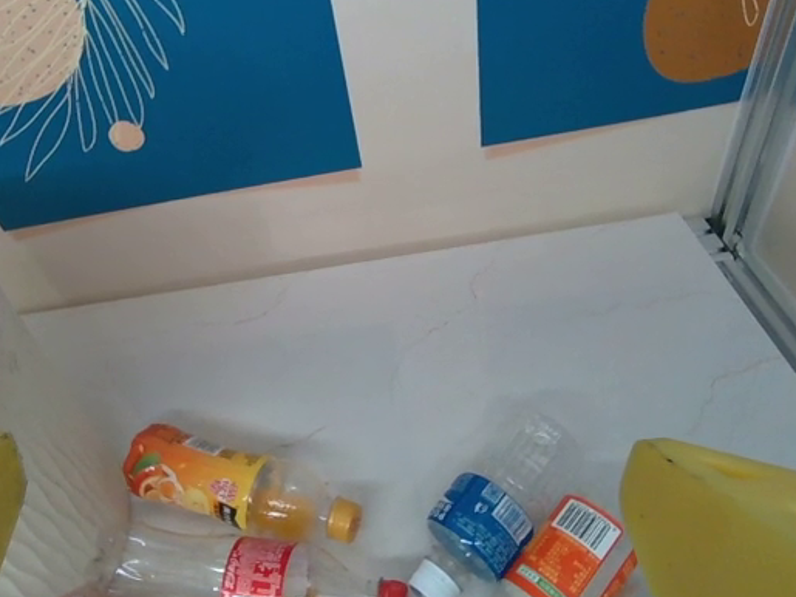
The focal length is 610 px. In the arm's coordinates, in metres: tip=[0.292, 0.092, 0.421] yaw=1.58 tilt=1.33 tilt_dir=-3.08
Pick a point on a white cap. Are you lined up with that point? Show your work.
White cap: pixel (436, 586)
Spot straight below the gripper: below the picture
Gap right in the picture ≈ 0.007 m
Gap up in the picture ≈ 0.112 m
Picture right, in the arm's axes = (cos(yaw), sin(yaw)) = (cos(1.58), sin(1.58)) = (-0.009, 1.000)
Picture up, in the arm's axes = (-sin(yaw), cos(yaw)) = (-1.000, -0.009)
Move = gap right · picture right + gap up · picture up = 0.007 · (-0.009, 1.000) + 0.112 · (-1.000, -0.009) = (-0.112, 0.006) m
Goal = tip + move = (0.292, 0.092) + (-0.112, 0.006) = (0.180, 0.098) m
Distance to move = √((-0.112)² + 0.006²) = 0.112 m
Lined up (within 0.02 m)? 0.112 ≥ 0.02, so no
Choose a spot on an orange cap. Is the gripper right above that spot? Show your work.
Orange cap: pixel (345, 520)
Spot straight below the gripper: below the picture
Gap right in the picture ≈ -0.054 m
Gap up in the picture ≈ 0.164 m
Picture right, in the arm's axes = (cos(yaw), sin(yaw)) = (cos(1.58), sin(1.58)) = (-0.009, 1.000)
Picture up, in the arm's axes = (-sin(yaw), cos(yaw)) = (-1.000, -0.009)
Move = gap right · picture right + gap up · picture up = -0.054 · (-0.009, 1.000) + 0.164 · (-1.000, -0.009) = (-0.164, -0.055) m
Goal = tip + move = (0.292, 0.092) + (-0.164, -0.055) = (0.128, 0.037) m
Distance to move = √((-0.164)² + (-0.055)²) = 0.173 m
Lined up (within 0.02 m)? 0.173 ≥ 0.02, so no
